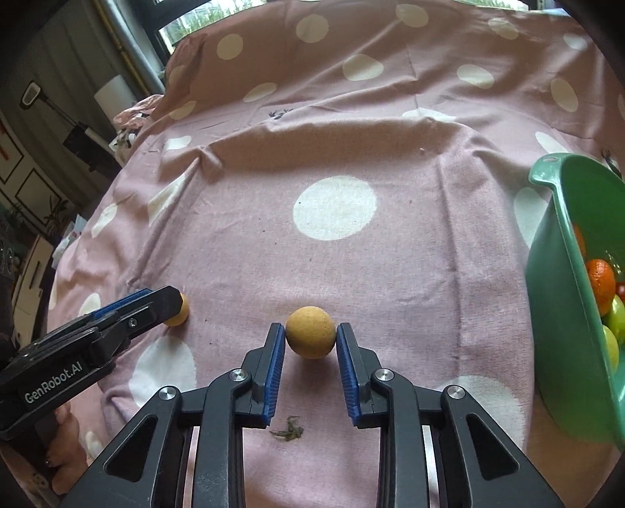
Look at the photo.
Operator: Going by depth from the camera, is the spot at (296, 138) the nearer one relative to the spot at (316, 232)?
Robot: no
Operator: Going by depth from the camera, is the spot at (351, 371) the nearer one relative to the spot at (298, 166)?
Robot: yes
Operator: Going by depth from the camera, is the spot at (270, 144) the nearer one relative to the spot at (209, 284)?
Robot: no
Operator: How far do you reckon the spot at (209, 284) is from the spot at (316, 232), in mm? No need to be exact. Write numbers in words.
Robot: ninety-three millimetres
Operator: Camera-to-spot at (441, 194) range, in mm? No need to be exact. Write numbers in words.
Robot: one hundred fifty-two millimetres
